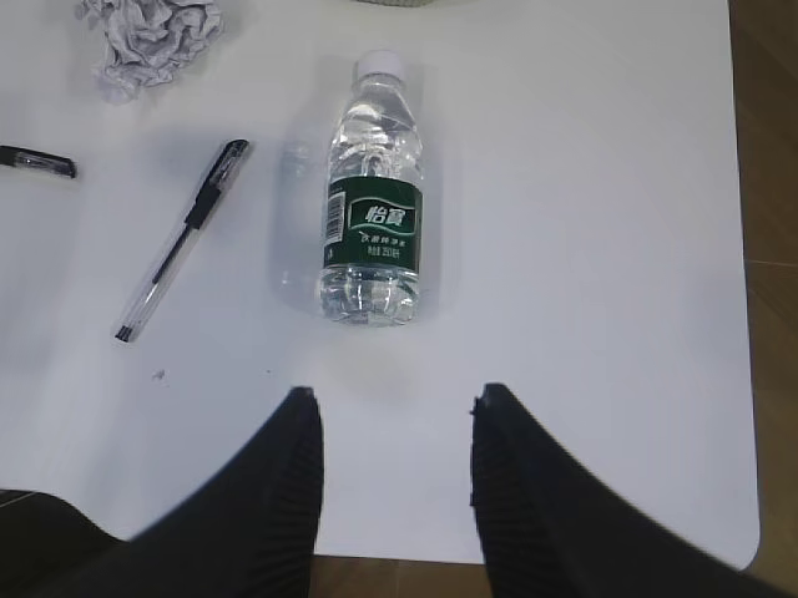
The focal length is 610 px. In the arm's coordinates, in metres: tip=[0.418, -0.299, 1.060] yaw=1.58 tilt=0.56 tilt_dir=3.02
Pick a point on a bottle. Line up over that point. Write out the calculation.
Bottle: at (372, 231)
Spot straight below the gripper: (352, 371)
Offset right in the picture ≈ 0.011 m
Offset up in the picture ≈ 0.082 m
Picture right, in the arm's axes = (cos(yaw), sin(yaw)) = (cos(1.58), sin(1.58)) = (-0.009, 1.000)
Picture up, in the arm's axes = (-sin(yaw), cos(yaw)) = (-1.000, -0.009)
Move = offset right × picture right + offset up × picture up = 0.011 × (-0.009, 1.000) + 0.082 × (-1.000, -0.009) = (-0.082, 0.010) m
Goal = tip + move = (0.418, -0.299) + (-0.082, 0.010) = (0.336, -0.289) m
Distance to move = √((-0.082)² + 0.010²) = 0.083 m
Lined up already (within 0.02 m)? 0.083 ≥ 0.02, so no
